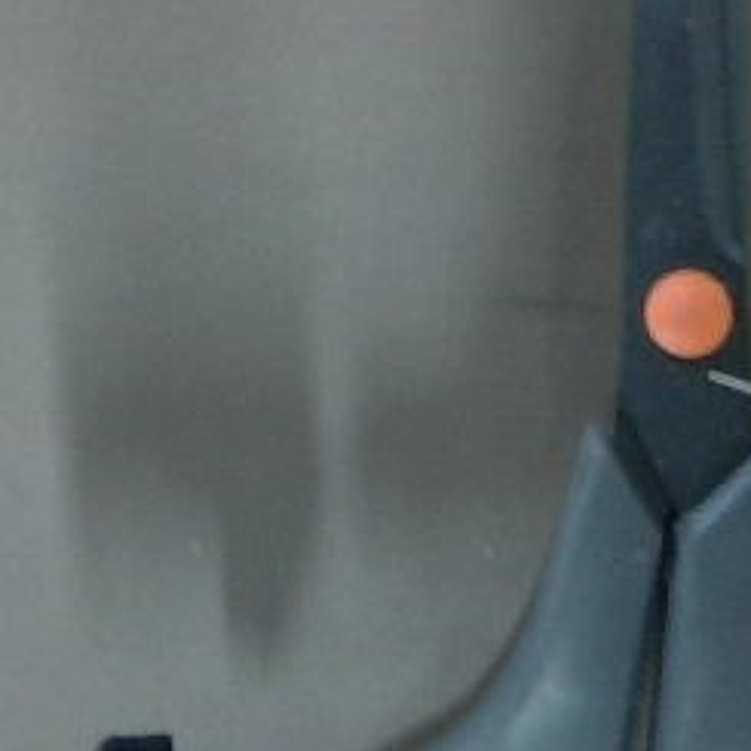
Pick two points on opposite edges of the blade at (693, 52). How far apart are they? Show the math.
Real size ≈ 1.2 cm
Edges: (636, 52), (740, 52)
Size in pixels = 740 − 636 = 104 px
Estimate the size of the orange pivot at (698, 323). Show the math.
Real size ≈ 1.1 cm
Edges: (656, 281), (721, 346)
Size in pixels = √((721 − 656)² + (346 − 281)²) = 92 px
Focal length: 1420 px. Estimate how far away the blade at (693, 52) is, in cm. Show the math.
Distance from the camera = focal length × real size / size in pixels = 1420 × 1.2 / 104 = 16.4 cm
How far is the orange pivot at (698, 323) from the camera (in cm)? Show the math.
Distance from the camera = focal length × real size / size in pixels = 1420 × 1.1 / 92 = 17.0 cm
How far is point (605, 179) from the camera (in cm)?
17.2
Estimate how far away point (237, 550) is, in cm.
18.2
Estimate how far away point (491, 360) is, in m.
0.177
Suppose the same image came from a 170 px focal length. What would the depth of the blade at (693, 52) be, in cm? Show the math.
Distance from the camera = focal length × real size / size in pixels = 170 × 1.2 / 104 = 2.0 cm
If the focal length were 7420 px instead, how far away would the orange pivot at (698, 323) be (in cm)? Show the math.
Distance from the camera = focal length × real size / size in pixels = 7420 × 1.1 / 92 = 88.7 cm
